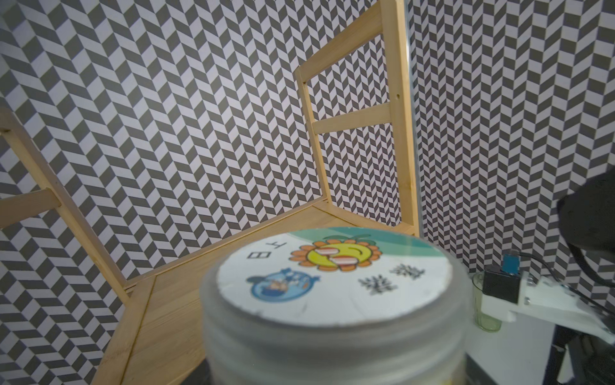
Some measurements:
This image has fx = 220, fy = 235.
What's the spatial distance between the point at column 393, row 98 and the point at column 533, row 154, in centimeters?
57.9 centimeters

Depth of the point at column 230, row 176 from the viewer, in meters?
0.563 meters

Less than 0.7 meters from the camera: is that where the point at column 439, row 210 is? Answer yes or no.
no

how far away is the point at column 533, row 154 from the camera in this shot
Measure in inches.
22.2 inches

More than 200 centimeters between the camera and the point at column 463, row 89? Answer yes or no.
no

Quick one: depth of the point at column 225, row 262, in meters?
0.073 meters

